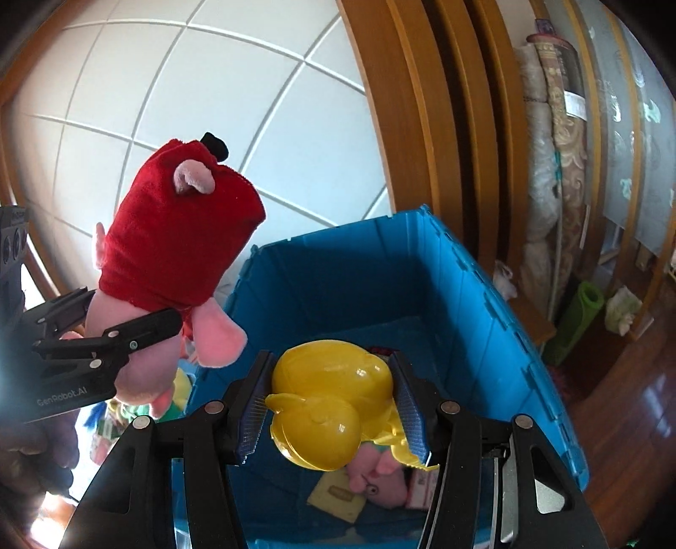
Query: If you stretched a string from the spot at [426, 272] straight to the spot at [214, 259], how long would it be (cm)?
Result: approx. 48.0 cm
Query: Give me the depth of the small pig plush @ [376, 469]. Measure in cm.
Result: approx. 34.0 cm
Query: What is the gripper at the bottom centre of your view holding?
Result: A shiny yellow plastic object
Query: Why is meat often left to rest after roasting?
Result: To help it keep its juices
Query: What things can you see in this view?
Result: There is a blue bin with some items inside, a shiny yellow object, a pink and red plush toy, two black grippers, a white tiled wall, curved wooden slats and some rolled-up items.
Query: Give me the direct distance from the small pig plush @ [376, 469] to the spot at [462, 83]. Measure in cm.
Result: approx. 87.1 cm
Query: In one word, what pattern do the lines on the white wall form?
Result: Grid
